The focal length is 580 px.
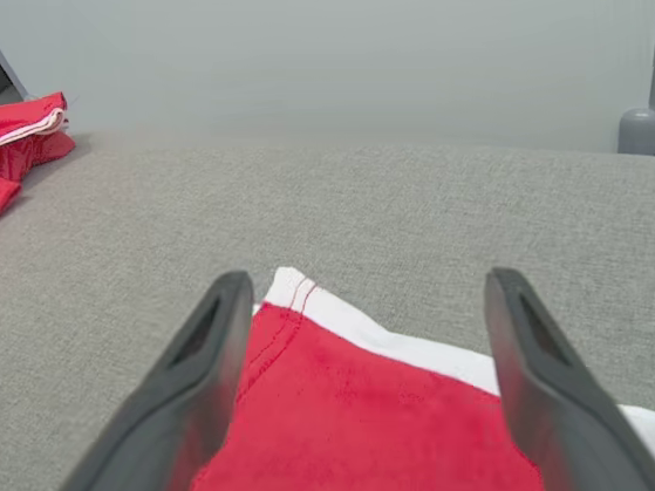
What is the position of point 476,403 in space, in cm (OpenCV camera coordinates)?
(4.6, 4.9, 17.6)

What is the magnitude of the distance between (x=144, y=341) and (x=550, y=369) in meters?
0.243

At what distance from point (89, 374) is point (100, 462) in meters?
0.231

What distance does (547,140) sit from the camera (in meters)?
0.632

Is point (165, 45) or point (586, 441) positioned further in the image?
point (165, 45)

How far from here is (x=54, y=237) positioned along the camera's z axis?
0.390 metres

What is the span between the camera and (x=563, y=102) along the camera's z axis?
0.592 metres

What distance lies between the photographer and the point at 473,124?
2.168 feet

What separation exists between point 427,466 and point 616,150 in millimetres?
539

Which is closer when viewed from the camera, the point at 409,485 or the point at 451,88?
the point at 409,485

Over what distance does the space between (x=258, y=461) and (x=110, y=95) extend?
0.867 metres

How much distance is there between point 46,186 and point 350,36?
369mm

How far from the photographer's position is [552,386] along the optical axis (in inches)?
3.03

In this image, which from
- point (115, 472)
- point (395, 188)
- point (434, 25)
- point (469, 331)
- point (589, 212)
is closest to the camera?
point (115, 472)

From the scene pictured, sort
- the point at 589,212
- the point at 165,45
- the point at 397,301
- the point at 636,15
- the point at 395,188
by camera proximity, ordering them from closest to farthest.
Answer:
1. the point at 397,301
2. the point at 589,212
3. the point at 395,188
4. the point at 636,15
5. the point at 165,45

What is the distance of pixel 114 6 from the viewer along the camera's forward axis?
796 mm

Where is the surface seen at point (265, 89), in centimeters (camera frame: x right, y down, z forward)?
(-8.3, -20.8, 77.3)

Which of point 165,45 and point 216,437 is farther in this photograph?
point 165,45

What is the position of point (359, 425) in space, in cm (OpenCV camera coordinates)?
(1.0, 5.7, 18.3)

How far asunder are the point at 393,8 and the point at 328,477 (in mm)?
545

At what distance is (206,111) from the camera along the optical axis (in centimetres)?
85.8

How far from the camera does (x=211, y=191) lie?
390 mm

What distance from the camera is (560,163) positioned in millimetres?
337
